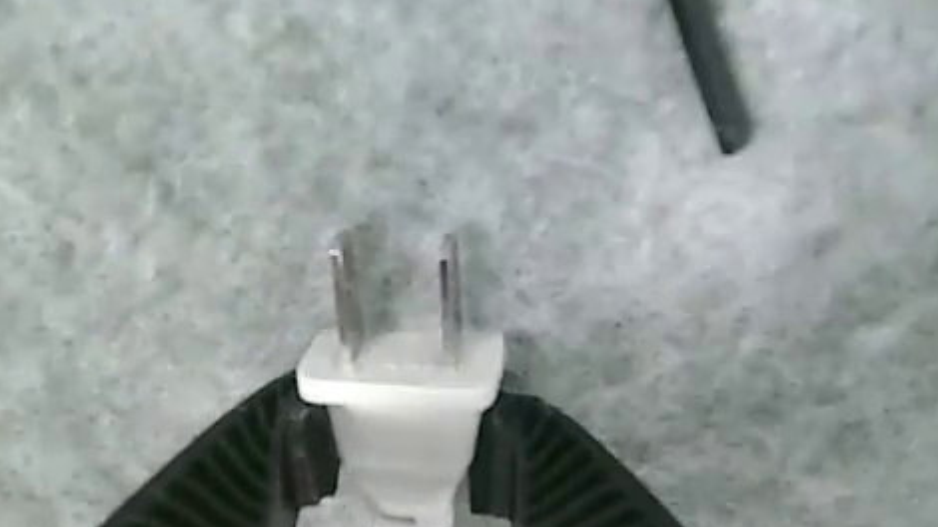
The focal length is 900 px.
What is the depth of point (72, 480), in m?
0.14
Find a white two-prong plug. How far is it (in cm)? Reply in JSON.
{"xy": [406, 394], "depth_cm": 11.6}
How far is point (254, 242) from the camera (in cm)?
12.1
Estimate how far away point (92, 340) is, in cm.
12.9
